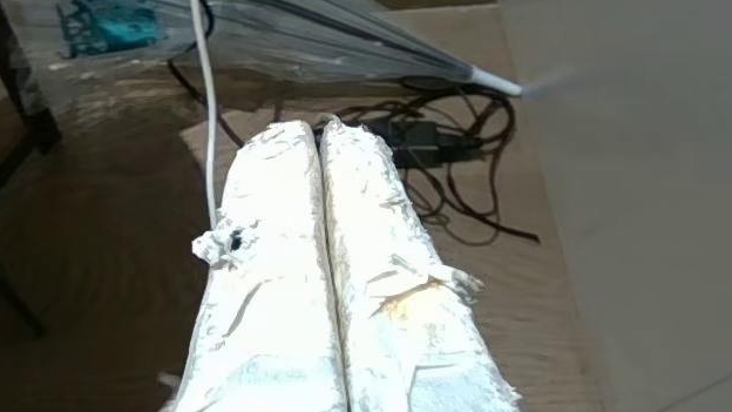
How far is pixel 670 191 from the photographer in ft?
1.80

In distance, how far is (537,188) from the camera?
0.81m

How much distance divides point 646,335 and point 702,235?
0.12m

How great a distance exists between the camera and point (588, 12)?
0.65m

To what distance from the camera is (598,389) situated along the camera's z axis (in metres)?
0.71

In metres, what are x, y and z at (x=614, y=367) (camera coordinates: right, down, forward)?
(0.203, 0.135, 0.672)

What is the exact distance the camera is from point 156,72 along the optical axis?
978 millimetres

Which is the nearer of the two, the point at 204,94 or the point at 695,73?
the point at 695,73

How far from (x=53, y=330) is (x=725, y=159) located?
0.66 m

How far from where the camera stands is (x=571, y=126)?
2.342 ft

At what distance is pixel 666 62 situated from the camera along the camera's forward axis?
21.07 inches

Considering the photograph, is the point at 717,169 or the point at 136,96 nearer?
the point at 717,169

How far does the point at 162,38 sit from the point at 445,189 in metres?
0.33

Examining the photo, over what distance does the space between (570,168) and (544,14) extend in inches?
5.94

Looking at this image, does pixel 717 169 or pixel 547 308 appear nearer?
pixel 717 169

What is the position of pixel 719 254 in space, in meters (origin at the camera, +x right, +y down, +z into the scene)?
(0.211, 0.029, 0.497)

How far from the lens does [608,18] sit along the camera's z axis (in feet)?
2.02

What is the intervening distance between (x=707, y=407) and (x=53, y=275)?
656 millimetres

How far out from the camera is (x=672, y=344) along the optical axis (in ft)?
1.87

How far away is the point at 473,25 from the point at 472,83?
0.08m

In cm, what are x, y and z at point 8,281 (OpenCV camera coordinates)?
(-37.7, 7.9, 75.2)
